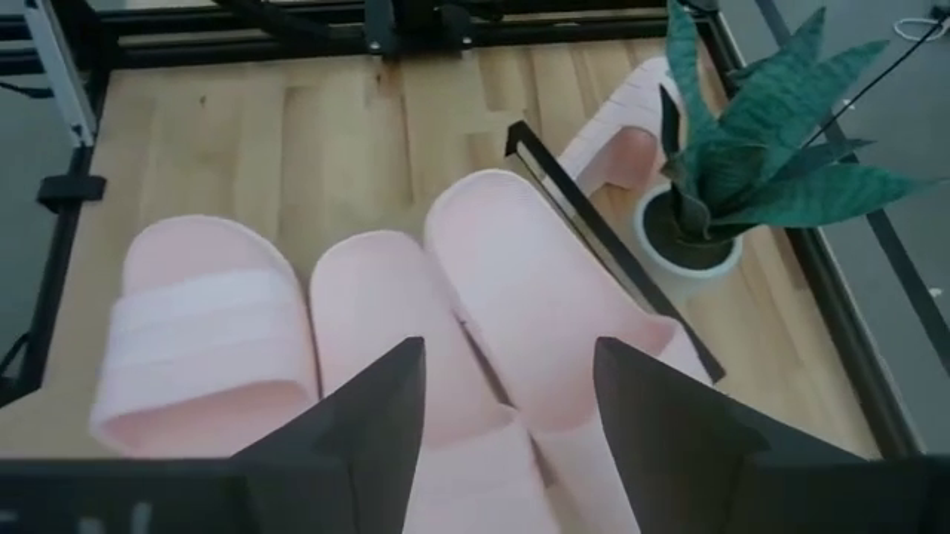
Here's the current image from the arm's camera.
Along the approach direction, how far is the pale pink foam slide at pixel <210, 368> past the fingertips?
10.2 cm

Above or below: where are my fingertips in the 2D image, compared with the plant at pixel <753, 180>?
Below

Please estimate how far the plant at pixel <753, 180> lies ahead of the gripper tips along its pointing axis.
24.0 cm

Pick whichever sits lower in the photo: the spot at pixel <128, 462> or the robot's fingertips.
The spot at pixel <128, 462>

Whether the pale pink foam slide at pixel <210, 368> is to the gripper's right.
No

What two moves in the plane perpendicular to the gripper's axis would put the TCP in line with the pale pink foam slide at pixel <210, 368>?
Left 13.6 cm and down 6.8 cm

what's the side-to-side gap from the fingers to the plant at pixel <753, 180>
Right 18.6 cm

